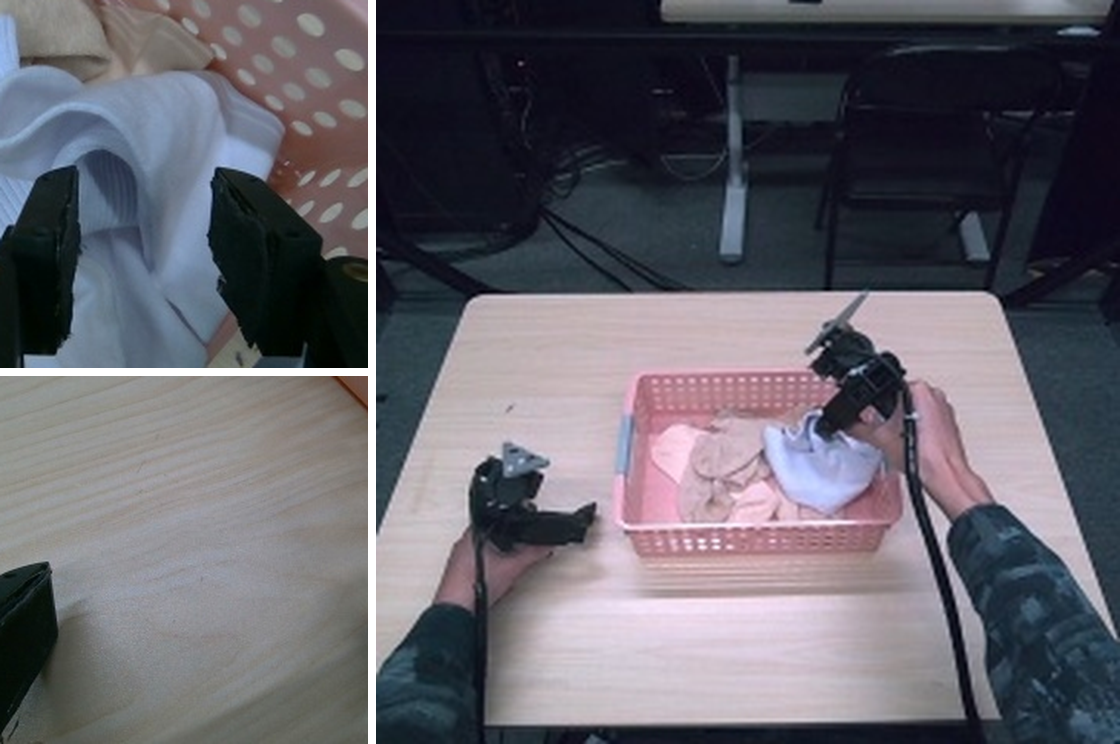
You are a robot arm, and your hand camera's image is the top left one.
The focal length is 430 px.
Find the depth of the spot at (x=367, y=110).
Roughly 0.145 meters from the viewpoint.
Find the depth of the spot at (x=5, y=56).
Roughly 0.128 meters from the viewpoint.
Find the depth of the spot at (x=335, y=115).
Roughly 0.158 meters from the viewpoint.
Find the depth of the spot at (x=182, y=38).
Roughly 0.166 meters from the viewpoint.
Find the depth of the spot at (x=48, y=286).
Roughly 0.070 meters from the viewpoint.
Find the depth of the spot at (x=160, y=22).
Roughly 0.167 meters from the viewpoint.
